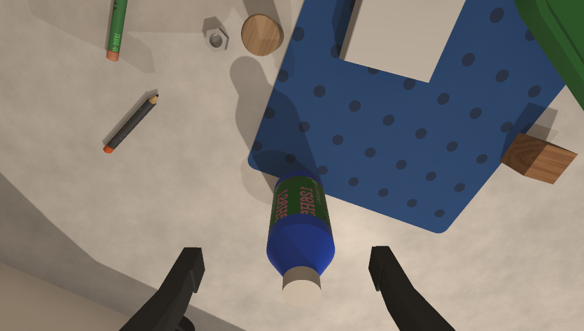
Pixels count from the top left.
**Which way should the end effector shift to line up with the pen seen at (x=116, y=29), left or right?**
left

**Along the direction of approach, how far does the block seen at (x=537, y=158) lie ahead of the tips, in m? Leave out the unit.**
0.141

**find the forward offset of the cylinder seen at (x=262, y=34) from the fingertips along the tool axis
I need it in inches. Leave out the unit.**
3.9

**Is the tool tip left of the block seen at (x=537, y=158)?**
Yes.

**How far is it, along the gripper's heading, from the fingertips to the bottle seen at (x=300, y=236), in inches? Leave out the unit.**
2.9

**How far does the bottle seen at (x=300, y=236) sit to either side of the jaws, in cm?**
1.1 right

